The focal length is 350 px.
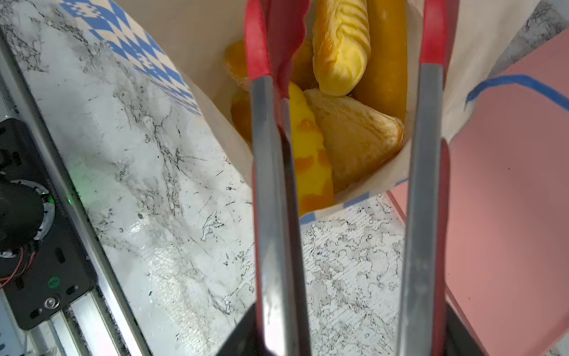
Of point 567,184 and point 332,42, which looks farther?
point 567,184

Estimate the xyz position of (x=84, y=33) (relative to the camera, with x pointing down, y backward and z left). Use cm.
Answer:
(-16.9, -46.0, 23.8)

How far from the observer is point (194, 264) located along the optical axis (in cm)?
42.0

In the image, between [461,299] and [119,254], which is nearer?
[461,299]

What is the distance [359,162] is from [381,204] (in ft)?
0.509

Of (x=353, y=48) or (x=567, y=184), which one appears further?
(x=567, y=184)

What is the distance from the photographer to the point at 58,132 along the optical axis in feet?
1.469

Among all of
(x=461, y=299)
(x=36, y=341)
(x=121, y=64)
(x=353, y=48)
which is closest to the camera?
(x=353, y=48)

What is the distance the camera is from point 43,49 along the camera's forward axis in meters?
0.461

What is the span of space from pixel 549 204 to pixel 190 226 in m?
0.430

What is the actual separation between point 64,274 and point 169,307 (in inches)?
4.24

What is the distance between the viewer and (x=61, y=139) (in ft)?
1.466

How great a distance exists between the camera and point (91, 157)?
0.442 metres

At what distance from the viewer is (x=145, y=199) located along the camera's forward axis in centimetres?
43.2

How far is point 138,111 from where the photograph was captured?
44.4cm

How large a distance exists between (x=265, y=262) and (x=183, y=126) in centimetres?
38.0

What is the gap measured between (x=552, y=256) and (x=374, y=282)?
221 millimetres

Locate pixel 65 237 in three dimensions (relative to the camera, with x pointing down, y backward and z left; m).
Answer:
(0.052, -0.423, 0.219)

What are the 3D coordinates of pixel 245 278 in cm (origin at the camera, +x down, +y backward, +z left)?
(9.8, -41.5, 3.8)

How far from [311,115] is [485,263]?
0.280 m

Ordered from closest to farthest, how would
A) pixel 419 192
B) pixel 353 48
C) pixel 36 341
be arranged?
pixel 419 192 < pixel 353 48 < pixel 36 341

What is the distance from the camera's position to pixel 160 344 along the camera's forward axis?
0.413 m

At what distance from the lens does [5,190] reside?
0.365 metres
